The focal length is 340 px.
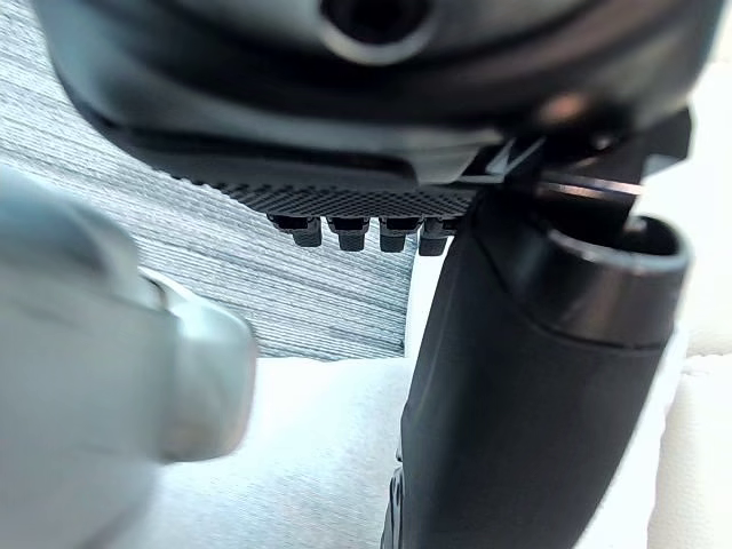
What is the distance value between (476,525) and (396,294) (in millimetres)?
433

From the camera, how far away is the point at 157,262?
355 mm

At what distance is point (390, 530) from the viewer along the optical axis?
0.093 m

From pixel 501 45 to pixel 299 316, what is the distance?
1.301ft

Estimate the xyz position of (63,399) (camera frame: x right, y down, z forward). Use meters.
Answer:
(-0.057, 0.019, 0.061)

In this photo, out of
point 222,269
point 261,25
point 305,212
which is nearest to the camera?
point 261,25

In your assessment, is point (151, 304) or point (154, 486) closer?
point (151, 304)

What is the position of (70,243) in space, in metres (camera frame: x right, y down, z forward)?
(-0.083, -0.013, 0.091)

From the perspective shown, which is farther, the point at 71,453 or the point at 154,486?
the point at 154,486

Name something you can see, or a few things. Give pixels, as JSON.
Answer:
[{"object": "cushion", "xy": [310, 447]}]

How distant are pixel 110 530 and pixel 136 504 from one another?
0.029 metres

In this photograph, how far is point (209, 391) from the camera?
12.2 cm

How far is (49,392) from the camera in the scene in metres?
0.059

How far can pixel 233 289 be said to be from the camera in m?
0.384

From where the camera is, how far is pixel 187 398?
10.9 centimetres

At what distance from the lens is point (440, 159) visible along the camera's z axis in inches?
2.14

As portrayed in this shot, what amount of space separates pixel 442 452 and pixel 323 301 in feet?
1.252

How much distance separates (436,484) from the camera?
6.2cm
